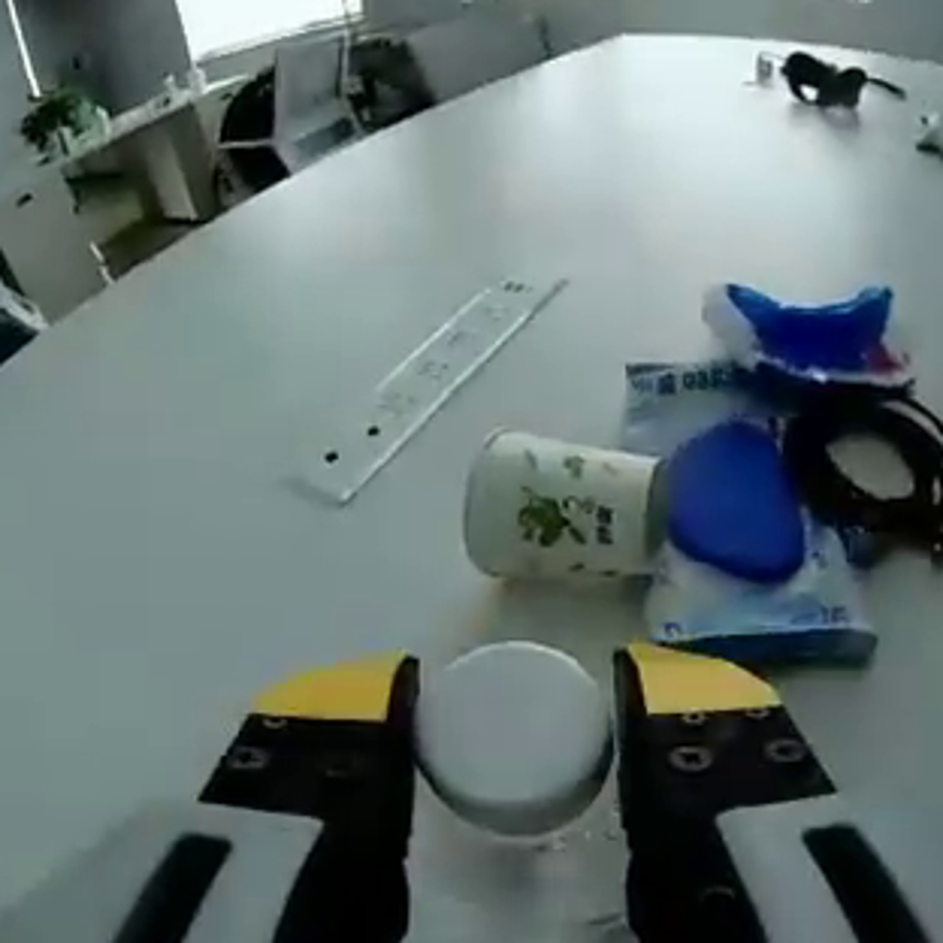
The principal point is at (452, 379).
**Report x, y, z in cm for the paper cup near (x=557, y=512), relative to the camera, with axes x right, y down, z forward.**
(2.7, 5.4, 27.2)

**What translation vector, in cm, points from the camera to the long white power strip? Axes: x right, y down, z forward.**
(-10.0, 4.9, 41.1)

